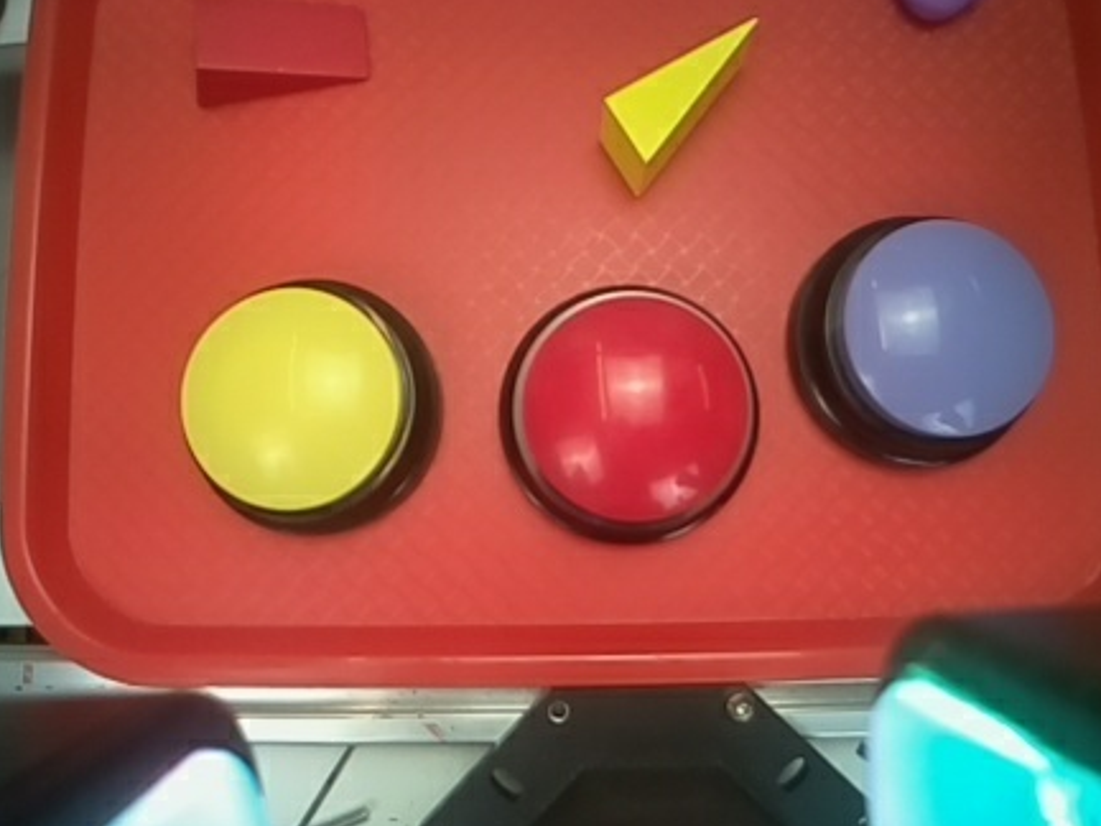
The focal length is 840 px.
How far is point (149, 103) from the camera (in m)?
0.303
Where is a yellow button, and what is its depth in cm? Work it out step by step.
Position in the image: (299, 396)
Opposite edges: (243, 299), (343, 500)
Apparent span = √((343 - 243)² + (500 - 299)²) = 225 px
Actual span ≈ 7.1 cm
Distance from the camera = focal length × actual span / apparent span = 840 × 7.1 / 225 = 26.5 cm
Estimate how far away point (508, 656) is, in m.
0.276
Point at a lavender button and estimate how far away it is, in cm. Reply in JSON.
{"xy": [939, 335], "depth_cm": 25.9}
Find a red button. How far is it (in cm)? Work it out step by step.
Position in the image: (633, 411)
Opposite edges: (630, 289), (630, 541)
Apparent span = 541 - 289 = 252 px
Actual span ≈ 8.1 cm
Distance from the camera = focal length × actual span / apparent span = 840 × 8.1 / 252 = 27.0 cm
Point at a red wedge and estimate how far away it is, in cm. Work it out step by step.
Position in the image: (284, 47)
Opposite edges: (194, 52), (368, 52)
Apparent span = 368 - 194 = 174 px
Actual span ≈ 6.1 cm
Distance from the camera = focal length × actual span / apparent span = 840 × 6.1 / 174 = 29.4 cm
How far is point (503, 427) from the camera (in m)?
0.280
